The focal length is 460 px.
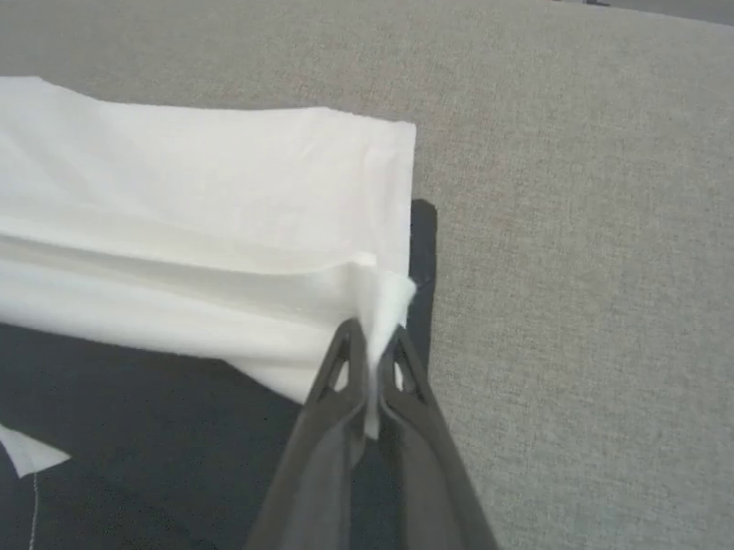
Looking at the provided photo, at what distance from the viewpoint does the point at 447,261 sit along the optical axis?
0.658 ft

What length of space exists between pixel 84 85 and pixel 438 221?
23.1cm

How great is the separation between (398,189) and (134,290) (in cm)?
11.7

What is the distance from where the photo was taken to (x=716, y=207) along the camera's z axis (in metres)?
0.220

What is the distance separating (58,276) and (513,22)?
0.969 feet

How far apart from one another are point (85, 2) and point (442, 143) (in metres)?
0.293

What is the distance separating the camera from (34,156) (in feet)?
0.701

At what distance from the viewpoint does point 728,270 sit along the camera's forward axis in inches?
7.97

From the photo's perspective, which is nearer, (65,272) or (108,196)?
(65,272)

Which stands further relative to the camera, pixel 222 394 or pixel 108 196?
pixel 108 196

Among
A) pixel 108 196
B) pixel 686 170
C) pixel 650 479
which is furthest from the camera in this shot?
pixel 686 170

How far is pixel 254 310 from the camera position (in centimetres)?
15.7

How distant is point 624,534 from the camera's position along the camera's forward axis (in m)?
0.153

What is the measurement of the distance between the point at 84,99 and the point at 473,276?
220mm

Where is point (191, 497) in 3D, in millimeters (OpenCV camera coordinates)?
(-60, 76, 150)

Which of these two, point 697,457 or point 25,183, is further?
point 25,183

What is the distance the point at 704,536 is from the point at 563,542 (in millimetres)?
49

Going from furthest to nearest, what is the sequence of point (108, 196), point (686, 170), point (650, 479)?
point (686, 170) → point (108, 196) → point (650, 479)

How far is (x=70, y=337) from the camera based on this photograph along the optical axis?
177 millimetres

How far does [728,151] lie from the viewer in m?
0.239

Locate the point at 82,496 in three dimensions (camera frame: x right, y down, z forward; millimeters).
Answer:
(-100, 78, 152)

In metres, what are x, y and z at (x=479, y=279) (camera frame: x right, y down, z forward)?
(0.048, 0.002, 0.196)

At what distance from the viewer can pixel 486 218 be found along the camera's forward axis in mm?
213
